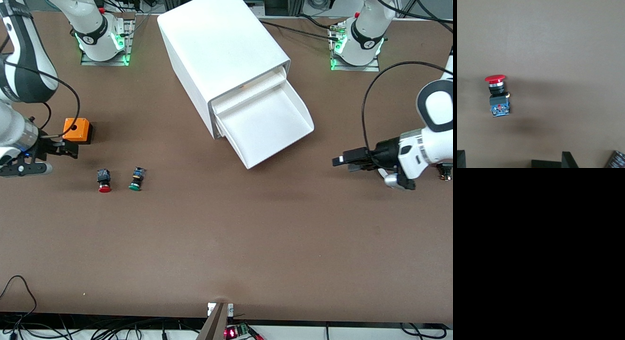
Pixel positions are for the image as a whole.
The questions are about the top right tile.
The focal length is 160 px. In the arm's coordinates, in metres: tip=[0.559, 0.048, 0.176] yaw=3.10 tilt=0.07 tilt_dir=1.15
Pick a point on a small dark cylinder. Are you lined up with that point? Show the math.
Small dark cylinder: pixel (614, 166)
Where the gripper would land: (522, 108)
Error right in the picture ≈ 0.196 m
Error up in the picture ≈ -0.124 m
Picture right, in the arm's axes = (cos(yaw), sin(yaw)) = (cos(3.10), sin(3.10)) = (-0.999, 0.042)
Picture up, in the arm's axes = (-sin(yaw), cos(yaw)) = (-0.042, -0.999)
Move = error right × picture right + error up × picture up = 0.196 × (-0.999, 0.042) + (-0.124) × (-0.042, -0.999) = (-0.191, 0.132) m
New position = tip + move = (0.559, 0.048) + (-0.191, 0.132) = (0.368, 0.180) m
Length of the move = √((-0.191)² + 0.132²) = 0.232 m
Lined up (within 0.02 m)? 0.232 ≥ 0.02, so no
